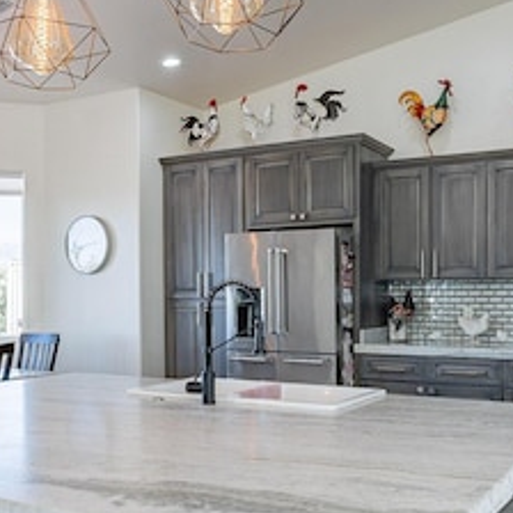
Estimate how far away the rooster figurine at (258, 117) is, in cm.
559.0
